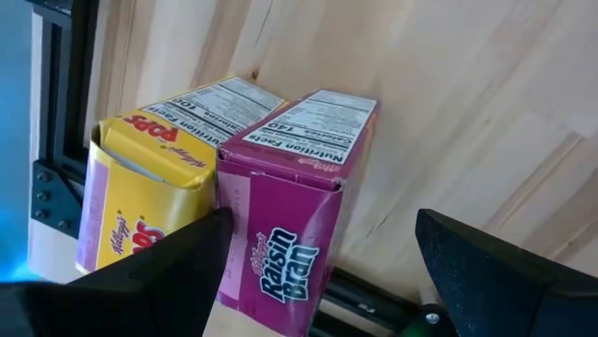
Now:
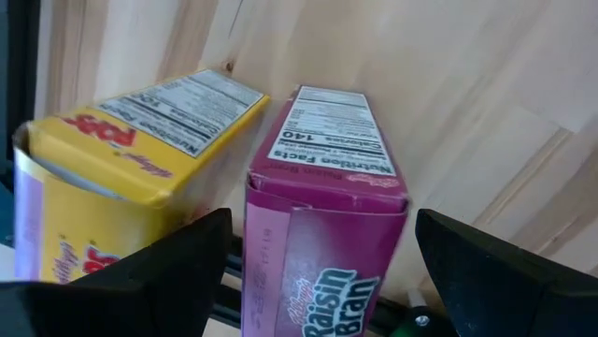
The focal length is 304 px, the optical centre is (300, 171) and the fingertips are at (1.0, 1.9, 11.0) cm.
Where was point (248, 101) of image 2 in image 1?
[270, 106]
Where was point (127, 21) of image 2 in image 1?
[167, 35]
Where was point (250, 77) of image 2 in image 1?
[274, 83]
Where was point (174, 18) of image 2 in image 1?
[207, 30]
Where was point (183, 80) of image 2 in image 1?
[214, 86]
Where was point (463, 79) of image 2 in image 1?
[473, 84]
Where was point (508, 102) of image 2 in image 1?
[518, 107]
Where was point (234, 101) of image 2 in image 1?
[259, 106]
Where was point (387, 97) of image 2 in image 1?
[400, 102]
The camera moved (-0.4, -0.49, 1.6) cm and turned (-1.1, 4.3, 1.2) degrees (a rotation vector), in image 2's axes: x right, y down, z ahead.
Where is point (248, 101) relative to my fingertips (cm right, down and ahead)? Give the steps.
Match in image 1: (270, 106)
Lens distortion: small
Corrected for the turn = (270, 106) rotated by (1.1, -4.3, -1.2) degrees = (245, 100)
Shift in x = 245 - 248 = -3 px, too small to triangulate
Depth by eye: about 16.3 cm
Right of the camera = (x - centre x) * depth / focal length = (248 - 300) * 16.3 / 304 = -2.8 cm
Down from the camera = (y - centre y) * depth / focal length = (101 - 171) * 16.3 / 304 = -3.8 cm
Offset = (right, down, depth) - fingertips = (-2.8, -3.8, 16.3) - (1.0, 1.9, 11.0) = (-3.8, -5.7, 5.3) cm
Would closing now pinch that exact spot? no
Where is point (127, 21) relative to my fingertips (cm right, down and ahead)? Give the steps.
Match in image 1: (167, 35)
Lens distortion: small
Corrected for the turn = (167, 35) rotated by (1.1, -4.3, -1.2) degrees = (134, 26)
Shift in x = 134 - 127 = 7 px, too small to triangulate
Depth by eye: about 17.7 cm
Right of the camera: about -10.3 cm
Down from the camera: about -8.8 cm
Offset = (right, down, depth) - fingertips = (-10.3, -8.8, 17.7) - (1.0, 1.9, 11.0) = (-11.3, -10.7, 6.7) cm
Would closing now pinch that exact spot? no
